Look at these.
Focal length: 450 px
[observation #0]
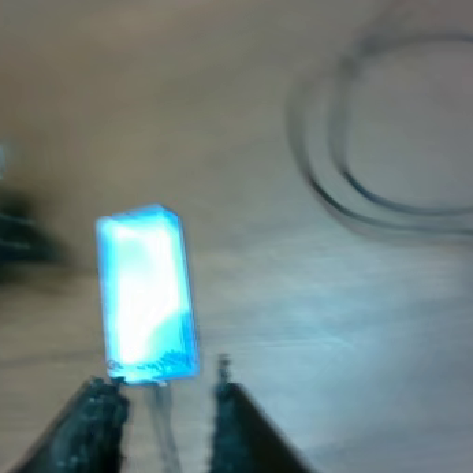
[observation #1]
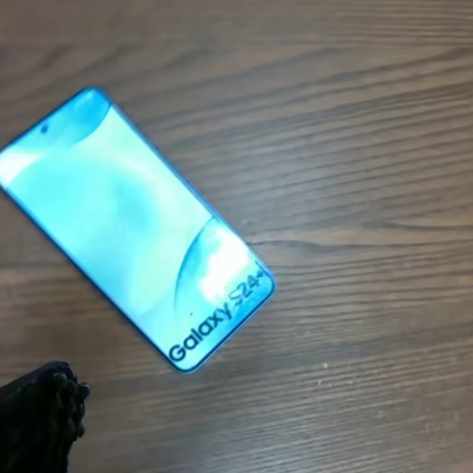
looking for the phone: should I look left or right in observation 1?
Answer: left
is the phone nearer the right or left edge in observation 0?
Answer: left
